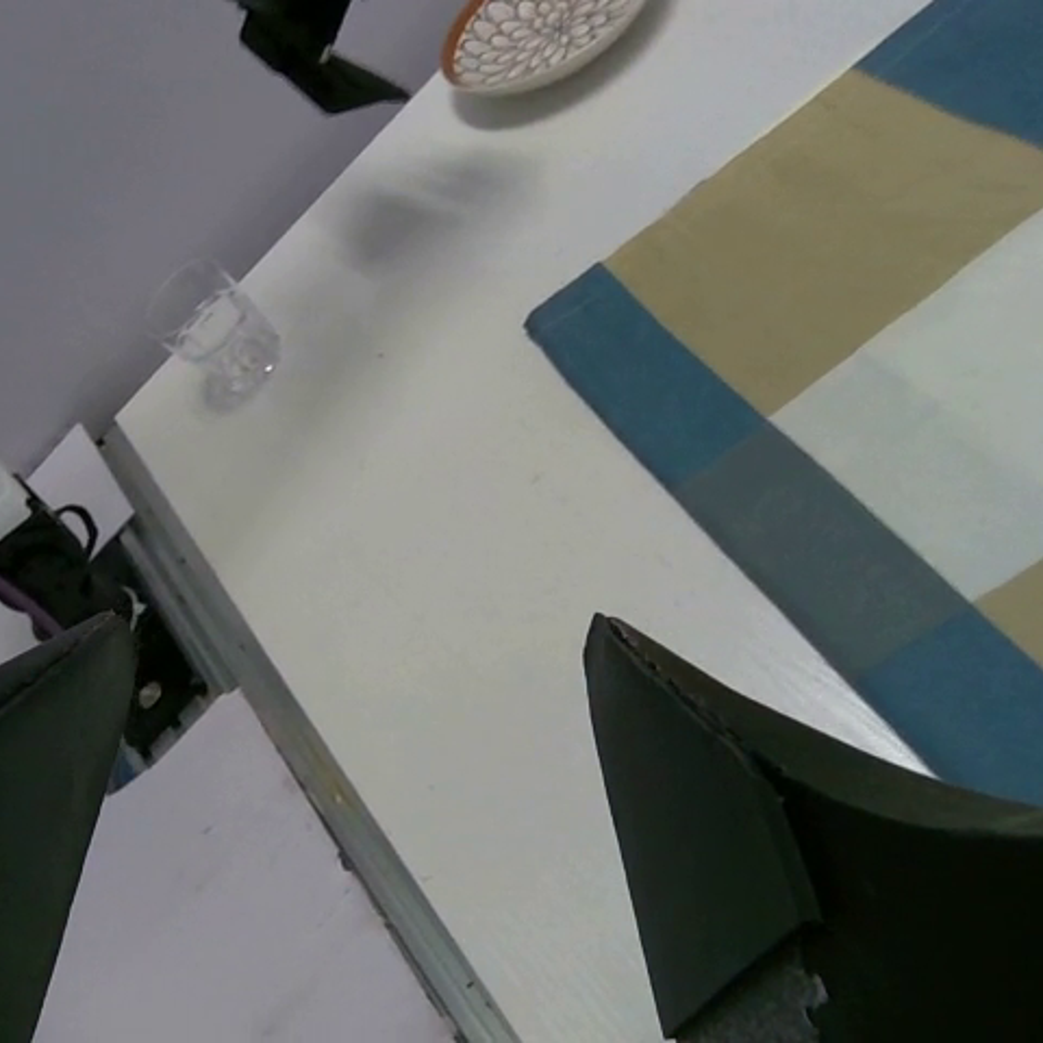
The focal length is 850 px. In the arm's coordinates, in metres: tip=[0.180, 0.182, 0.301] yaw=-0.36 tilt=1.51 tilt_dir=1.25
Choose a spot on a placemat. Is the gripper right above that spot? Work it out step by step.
Placemat: pixel (837, 348)
Where the gripper would land: (743, 916)
Gap right in the picture ≈ 0.109 m
Gap up in the picture ≈ 0.267 m
Picture right, in the arm's axes = (cos(yaw), sin(yaw)) = (cos(-0.36), sin(-0.36)) = (0.936, -0.352)
Picture up, in the arm's axes = (-sin(yaw), cos(yaw)) = (0.352, 0.936)
Move = gap right * picture right + gap up * picture up = 0.109 * (0.936, -0.352) + 0.267 * (0.352, 0.936) = (0.196, 0.212) m
Goal = tip + move = (0.180, 0.182) + (0.196, 0.212) = (0.376, 0.394) m
Length of the move = sqrt(0.196^2 + 0.212^2) = 0.289 m
Lined up (within 0.02 m)? 0.289 >= 0.02, so no
